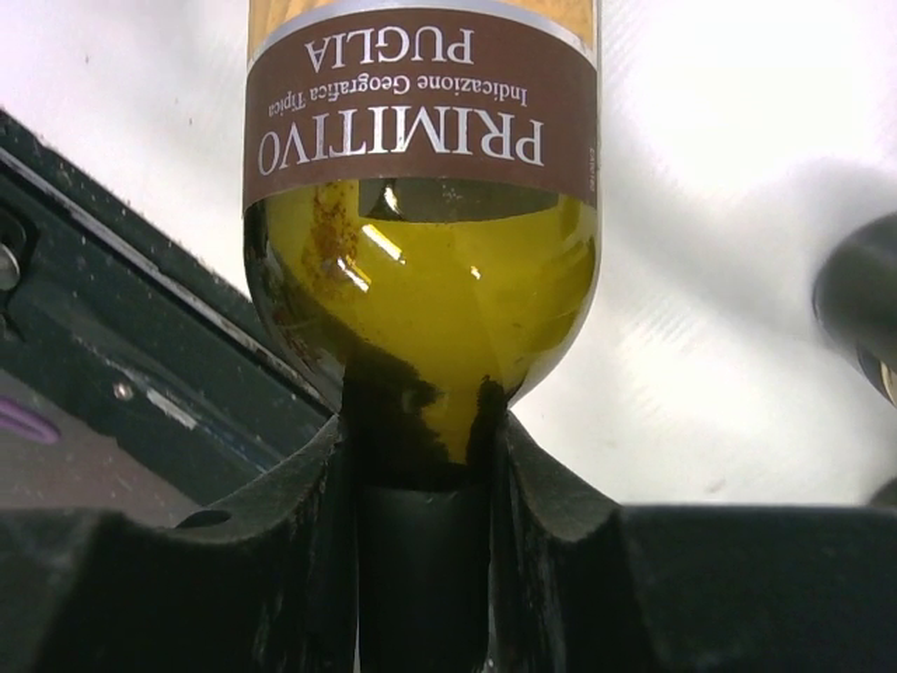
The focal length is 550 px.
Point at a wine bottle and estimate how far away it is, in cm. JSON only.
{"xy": [422, 227], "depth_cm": 8.8}
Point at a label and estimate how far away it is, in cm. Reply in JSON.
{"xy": [422, 90], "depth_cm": 8.4}
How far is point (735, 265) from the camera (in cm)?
25.4
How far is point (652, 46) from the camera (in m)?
0.225
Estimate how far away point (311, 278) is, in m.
0.094
